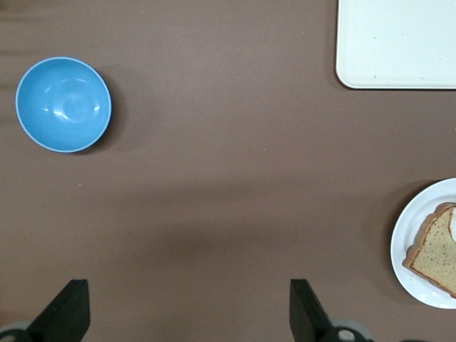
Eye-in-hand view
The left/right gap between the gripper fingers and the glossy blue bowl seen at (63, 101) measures twenty-two centimetres to the left.
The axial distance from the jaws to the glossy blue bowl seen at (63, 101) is thirty-six centimetres.
